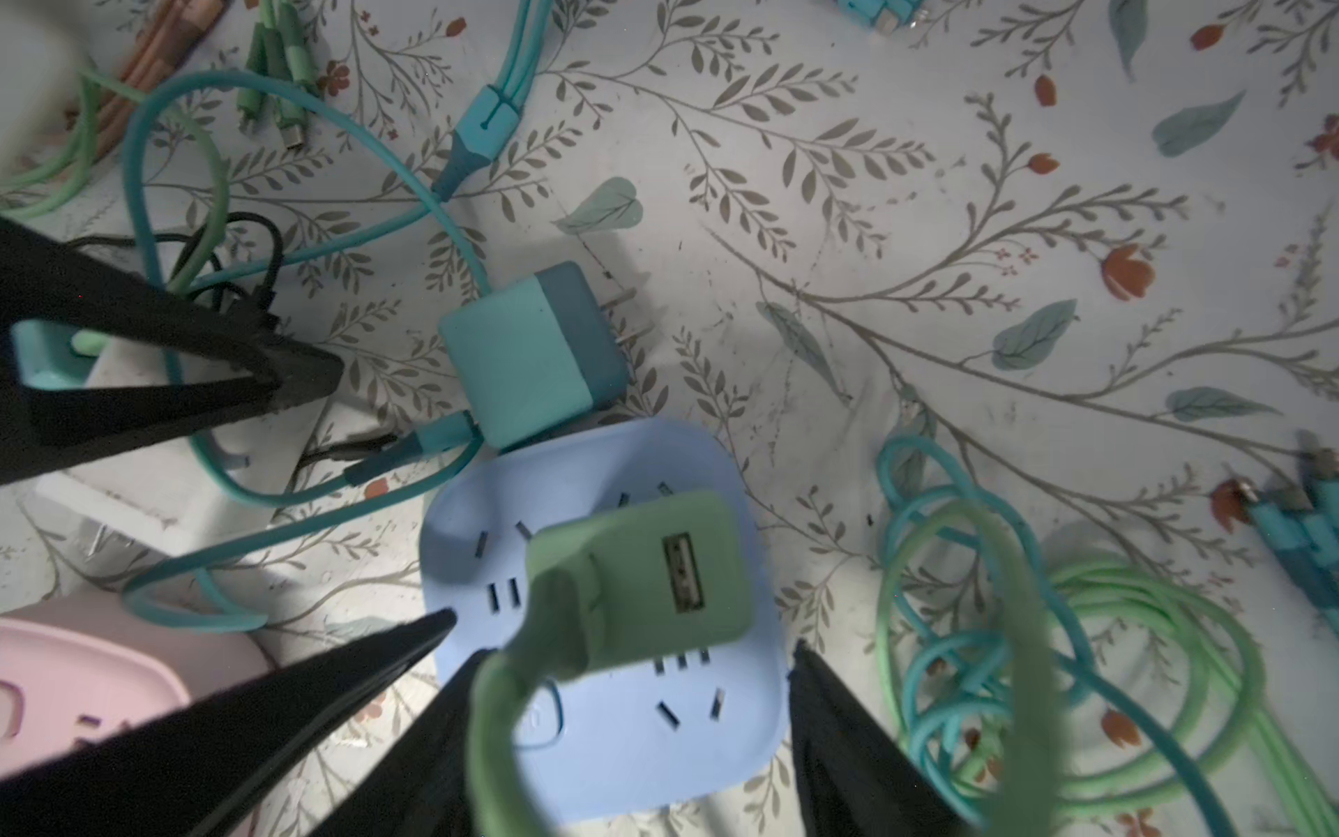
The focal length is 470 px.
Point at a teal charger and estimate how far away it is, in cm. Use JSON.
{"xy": [532, 347], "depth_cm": 13.7}
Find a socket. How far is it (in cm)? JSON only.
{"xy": [639, 736], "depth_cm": 12.7}
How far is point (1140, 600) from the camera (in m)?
0.138
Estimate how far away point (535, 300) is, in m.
0.138
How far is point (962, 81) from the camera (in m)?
0.160
